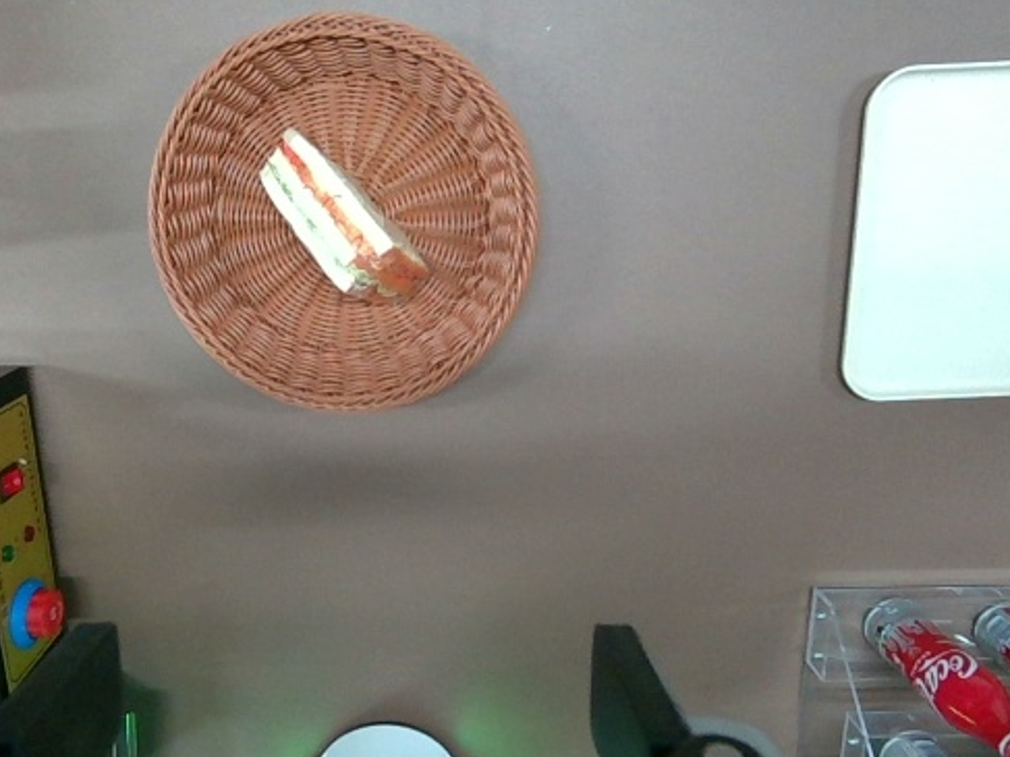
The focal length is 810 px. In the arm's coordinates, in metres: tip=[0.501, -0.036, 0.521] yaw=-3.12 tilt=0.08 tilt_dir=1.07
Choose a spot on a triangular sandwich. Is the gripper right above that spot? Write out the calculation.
Triangular sandwich: at (343, 212)
Where the gripper would land: (428, 300)
Offset right in the image ≈ -0.054 m
Offset up in the image ≈ 0.073 m
Image right, in the arm's axes = (cos(yaw), sin(yaw)) = (cos(-3.12), sin(-3.12)) = (-1.000, -0.022)
Image up, in the arm's axes = (-sin(yaw), cos(yaw)) = (0.022, -1.000)
Move = offset right · image right + offset up · image up = -0.054 · (-1.000, -0.022) + 0.073 · (0.022, -1.000) = (0.056, -0.072) m
New position = tip + move = (0.501, -0.036) + (0.056, -0.072) = (0.557, -0.108) m
Distance to move = √(0.056² + (-0.072)²) = 0.091 m
Lined up (within 0.02 m)? 0.091 ≥ 0.02, so no
